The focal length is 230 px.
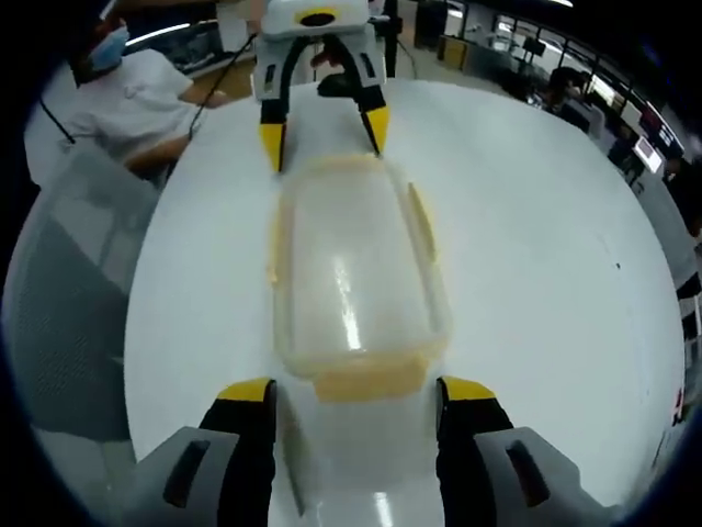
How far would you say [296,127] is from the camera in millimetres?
257

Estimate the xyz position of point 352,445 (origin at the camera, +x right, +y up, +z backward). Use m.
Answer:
(-0.001, -0.106, -0.112)

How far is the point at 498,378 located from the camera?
0.415 feet

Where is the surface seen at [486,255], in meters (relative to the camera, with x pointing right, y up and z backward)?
(0.108, 0.013, -0.170)

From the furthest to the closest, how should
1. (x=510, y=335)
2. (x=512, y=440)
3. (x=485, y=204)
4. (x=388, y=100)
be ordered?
(x=388, y=100), (x=485, y=204), (x=510, y=335), (x=512, y=440)

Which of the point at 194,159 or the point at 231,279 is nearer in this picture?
the point at 231,279

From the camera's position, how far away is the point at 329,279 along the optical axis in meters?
0.160

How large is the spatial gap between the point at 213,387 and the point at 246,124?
34.6 cm

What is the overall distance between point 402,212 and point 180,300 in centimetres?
20.2

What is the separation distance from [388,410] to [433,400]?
0.096ft

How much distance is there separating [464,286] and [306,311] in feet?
0.374

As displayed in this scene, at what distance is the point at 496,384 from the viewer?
12.5cm

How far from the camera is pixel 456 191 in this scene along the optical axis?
202 mm

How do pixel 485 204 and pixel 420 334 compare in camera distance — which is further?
pixel 485 204

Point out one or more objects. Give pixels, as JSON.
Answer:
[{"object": "clear plastic food container", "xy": [351, 269]}, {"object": "grey mesh chair", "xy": [66, 286]}]

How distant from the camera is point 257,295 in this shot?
156 mm

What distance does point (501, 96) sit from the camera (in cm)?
39.7

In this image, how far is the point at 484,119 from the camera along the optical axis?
0.966ft
